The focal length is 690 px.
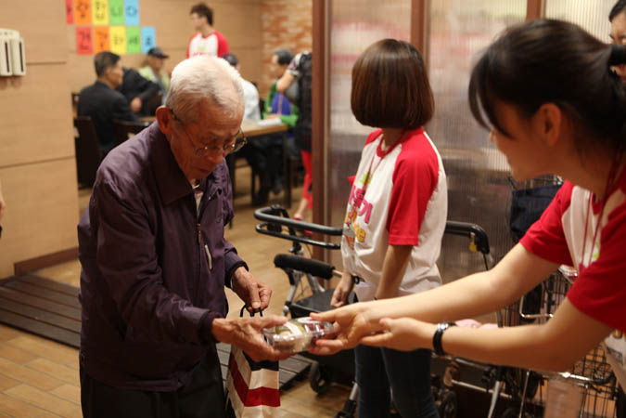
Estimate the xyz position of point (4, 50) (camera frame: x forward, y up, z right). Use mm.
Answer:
(4918, 1130, -2206)

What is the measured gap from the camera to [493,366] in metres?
2.86

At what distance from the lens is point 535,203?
2555 mm

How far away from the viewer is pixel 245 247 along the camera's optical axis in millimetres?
5992

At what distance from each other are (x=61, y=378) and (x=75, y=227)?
2200 millimetres

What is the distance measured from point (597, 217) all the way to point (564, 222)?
0.52 feet

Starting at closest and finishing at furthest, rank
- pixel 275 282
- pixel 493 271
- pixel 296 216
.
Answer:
1. pixel 493 271
2. pixel 275 282
3. pixel 296 216

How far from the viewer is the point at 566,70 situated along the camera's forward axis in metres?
1.23

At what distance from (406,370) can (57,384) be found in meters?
2.22

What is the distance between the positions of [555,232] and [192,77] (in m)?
0.92

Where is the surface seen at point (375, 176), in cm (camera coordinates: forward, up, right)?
(229, 11, 21)

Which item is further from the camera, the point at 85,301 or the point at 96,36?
the point at 96,36

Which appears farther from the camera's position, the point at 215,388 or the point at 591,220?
the point at 215,388

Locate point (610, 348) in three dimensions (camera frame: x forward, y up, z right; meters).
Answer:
(1.44, -0.29, 0.62)

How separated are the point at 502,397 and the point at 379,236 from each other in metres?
1.27

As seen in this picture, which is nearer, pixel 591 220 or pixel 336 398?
pixel 591 220

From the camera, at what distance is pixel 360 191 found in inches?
92.4

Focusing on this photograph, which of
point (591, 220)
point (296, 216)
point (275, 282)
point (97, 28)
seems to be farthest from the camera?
point (97, 28)

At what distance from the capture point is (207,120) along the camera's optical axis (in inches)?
66.4

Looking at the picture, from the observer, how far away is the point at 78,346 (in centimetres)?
397

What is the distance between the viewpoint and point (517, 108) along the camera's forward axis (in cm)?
127

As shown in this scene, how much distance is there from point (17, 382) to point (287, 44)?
9384mm

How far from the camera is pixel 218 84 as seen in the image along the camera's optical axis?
1.67m
